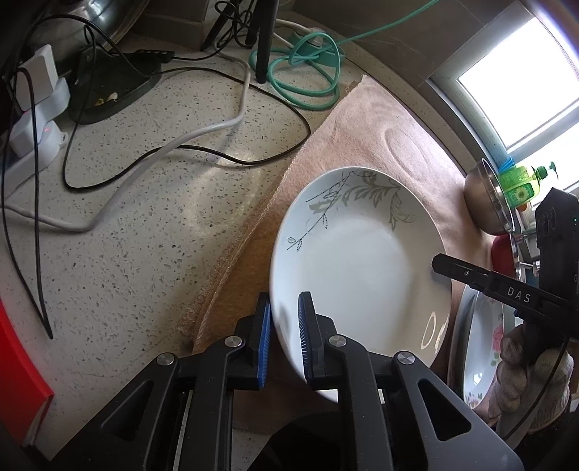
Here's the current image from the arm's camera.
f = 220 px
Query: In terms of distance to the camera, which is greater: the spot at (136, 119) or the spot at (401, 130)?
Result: the spot at (401, 130)
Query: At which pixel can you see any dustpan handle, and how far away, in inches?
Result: This photo doesn't show any dustpan handle.
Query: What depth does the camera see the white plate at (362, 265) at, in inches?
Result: approximately 6.7 in
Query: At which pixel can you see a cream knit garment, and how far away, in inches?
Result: I can't tell, because I don't see any cream knit garment.
